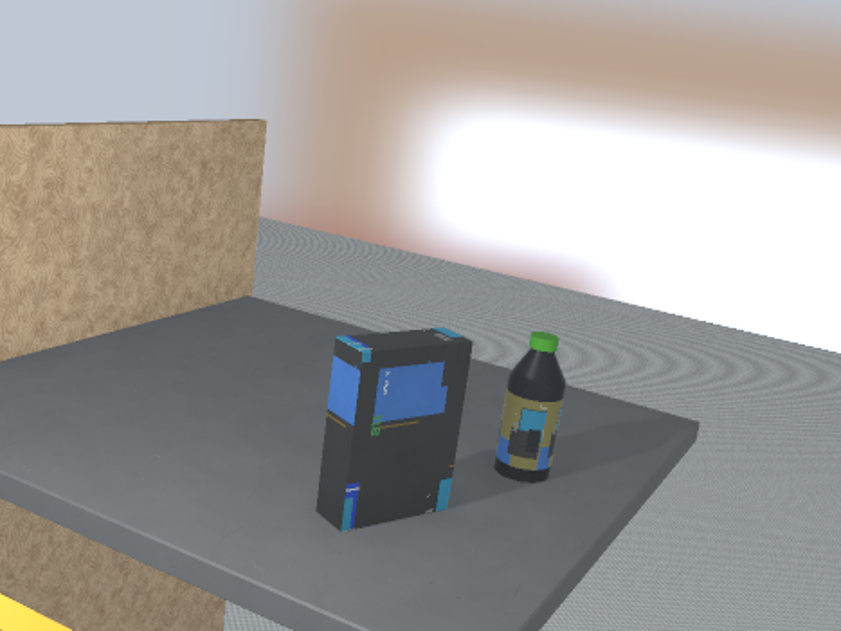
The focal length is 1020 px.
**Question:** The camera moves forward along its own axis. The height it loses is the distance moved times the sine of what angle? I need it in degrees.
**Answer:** 15

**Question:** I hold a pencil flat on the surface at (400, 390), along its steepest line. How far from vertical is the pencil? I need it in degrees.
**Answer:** 0

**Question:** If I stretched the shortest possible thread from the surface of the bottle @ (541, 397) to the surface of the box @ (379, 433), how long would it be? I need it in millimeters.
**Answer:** 111

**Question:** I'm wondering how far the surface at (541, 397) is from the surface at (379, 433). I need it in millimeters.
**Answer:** 223

